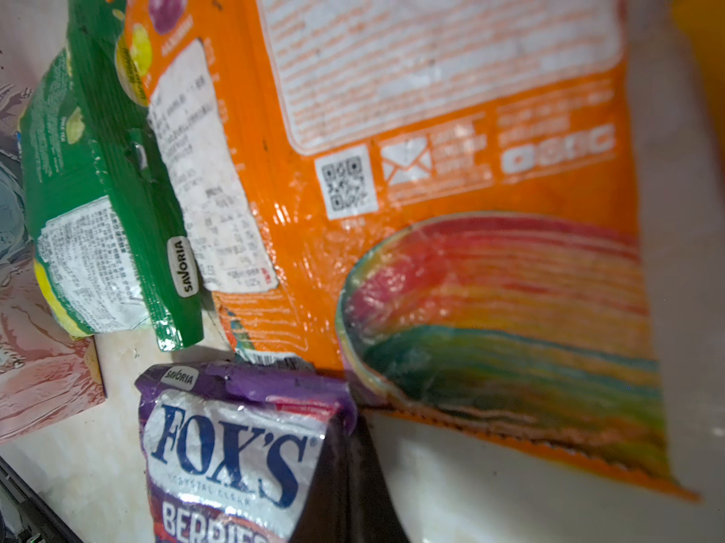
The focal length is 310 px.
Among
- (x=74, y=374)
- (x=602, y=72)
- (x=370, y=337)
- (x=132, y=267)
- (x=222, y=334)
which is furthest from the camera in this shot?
(x=74, y=374)

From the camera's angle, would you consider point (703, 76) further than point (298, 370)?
No

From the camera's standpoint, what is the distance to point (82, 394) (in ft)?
0.660

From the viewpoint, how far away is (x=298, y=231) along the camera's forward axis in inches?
2.73

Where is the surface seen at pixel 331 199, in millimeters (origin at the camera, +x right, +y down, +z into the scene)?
(-7, -14, 63)

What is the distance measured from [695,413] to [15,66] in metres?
0.399

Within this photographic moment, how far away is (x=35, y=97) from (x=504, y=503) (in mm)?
249

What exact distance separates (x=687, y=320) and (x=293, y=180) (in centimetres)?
8.6

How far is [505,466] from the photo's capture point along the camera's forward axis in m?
0.089

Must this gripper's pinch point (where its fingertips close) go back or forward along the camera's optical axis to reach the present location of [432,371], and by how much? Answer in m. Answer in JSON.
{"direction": "back", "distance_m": 0.028}

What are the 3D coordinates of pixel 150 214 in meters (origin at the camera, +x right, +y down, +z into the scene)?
(-0.083, -0.021, 0.114)

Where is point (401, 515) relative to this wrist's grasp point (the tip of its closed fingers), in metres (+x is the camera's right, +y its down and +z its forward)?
(0.019, 0.032, 0.012)

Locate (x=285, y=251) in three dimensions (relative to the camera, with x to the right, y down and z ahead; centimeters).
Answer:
(-1.9, -0.5, 7.4)

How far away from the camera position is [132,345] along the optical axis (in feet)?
0.608

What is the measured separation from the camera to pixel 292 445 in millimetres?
95

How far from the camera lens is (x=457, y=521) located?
3.91 inches

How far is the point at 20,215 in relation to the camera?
17.7cm

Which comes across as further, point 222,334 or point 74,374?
point 74,374

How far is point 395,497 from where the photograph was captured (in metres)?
0.109

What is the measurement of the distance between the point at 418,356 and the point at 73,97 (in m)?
0.163

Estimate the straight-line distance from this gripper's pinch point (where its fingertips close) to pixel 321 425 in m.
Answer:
0.009

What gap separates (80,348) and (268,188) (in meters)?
0.228

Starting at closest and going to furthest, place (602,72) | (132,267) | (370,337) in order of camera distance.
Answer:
(602,72)
(370,337)
(132,267)

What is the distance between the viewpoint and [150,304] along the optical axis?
12.0cm

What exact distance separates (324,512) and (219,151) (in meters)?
0.078

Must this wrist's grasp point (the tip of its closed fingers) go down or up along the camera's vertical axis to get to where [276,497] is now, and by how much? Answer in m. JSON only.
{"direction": "down", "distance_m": 0.018}

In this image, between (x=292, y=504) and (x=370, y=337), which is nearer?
(x=370, y=337)
